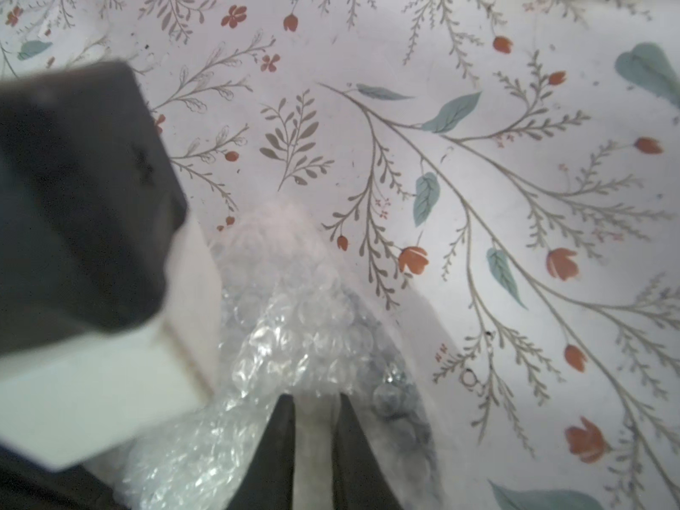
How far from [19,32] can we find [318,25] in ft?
0.824

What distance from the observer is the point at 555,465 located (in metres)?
0.104

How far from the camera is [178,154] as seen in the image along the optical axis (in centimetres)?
15.3

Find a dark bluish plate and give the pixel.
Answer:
[397, 388]

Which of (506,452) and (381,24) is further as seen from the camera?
(381,24)

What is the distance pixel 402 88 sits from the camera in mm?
143

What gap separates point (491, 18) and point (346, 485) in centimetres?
18.8

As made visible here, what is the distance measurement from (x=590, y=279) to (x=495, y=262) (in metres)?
0.031

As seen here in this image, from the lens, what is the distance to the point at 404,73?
5.68 inches

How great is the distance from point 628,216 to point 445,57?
0.098m

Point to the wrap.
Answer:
(288, 335)

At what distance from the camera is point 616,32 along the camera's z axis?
0.134 meters

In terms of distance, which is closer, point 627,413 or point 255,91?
point 627,413

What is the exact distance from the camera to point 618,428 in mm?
105

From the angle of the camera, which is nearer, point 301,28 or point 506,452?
point 506,452

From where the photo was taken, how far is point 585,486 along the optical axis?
0.102 m

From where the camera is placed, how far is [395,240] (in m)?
0.127

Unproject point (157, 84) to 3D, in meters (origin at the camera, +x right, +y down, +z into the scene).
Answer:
(-0.115, -0.100, 0.167)

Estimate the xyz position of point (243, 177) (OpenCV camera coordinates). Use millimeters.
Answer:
(-51, -38, 144)
